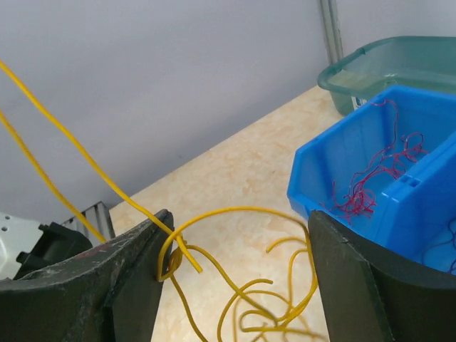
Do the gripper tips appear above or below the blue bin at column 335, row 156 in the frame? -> below
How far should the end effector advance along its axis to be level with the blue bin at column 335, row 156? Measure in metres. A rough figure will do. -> 0.23
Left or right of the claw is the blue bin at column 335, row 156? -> right
